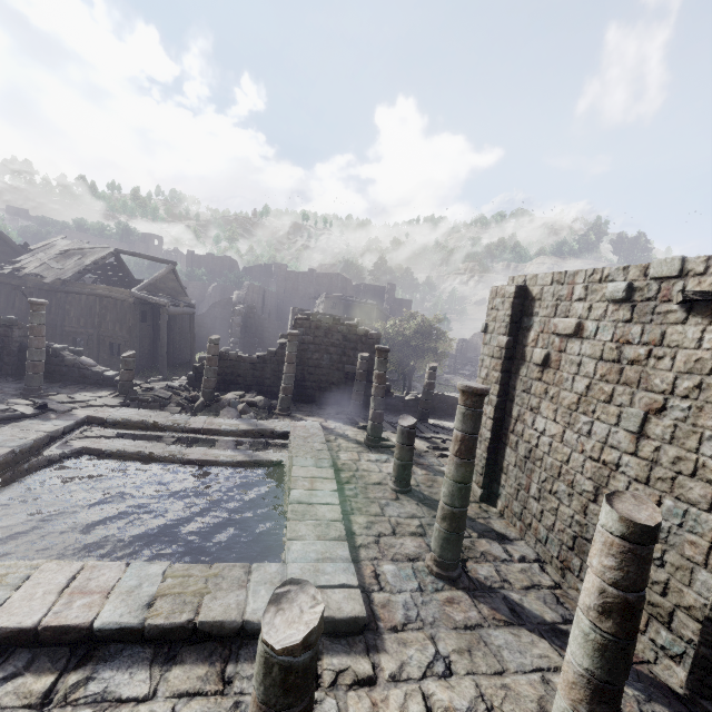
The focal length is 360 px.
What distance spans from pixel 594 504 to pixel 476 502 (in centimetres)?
388

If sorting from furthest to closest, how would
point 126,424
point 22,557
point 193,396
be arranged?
point 193,396 > point 126,424 > point 22,557

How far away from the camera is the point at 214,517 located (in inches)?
336

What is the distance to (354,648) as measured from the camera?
535 cm

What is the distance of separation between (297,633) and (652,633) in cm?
666

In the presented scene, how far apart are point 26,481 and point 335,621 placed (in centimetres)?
864

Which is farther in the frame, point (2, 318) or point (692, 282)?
point (2, 318)

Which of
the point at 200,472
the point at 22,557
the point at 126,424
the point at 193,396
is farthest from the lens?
the point at 193,396

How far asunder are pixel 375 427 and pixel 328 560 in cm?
739

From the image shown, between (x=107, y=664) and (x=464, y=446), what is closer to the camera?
(x=107, y=664)

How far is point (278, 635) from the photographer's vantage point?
120 inches

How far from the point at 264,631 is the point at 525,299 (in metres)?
9.82

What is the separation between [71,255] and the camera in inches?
1044

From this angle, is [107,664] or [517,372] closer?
[107,664]

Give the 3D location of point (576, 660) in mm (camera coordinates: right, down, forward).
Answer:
(2423, 3339, 3906)

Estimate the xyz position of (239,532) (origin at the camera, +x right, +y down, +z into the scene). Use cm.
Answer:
(-265, 402, 812)

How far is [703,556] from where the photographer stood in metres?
5.45

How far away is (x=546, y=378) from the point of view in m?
9.02

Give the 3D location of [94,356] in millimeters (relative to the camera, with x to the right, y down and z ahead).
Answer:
(-17892, 38, 24312)

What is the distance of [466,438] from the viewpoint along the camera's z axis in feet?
23.0

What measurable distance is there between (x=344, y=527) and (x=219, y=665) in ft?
11.5

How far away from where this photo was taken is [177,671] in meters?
4.64

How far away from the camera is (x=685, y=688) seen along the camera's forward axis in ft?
17.7
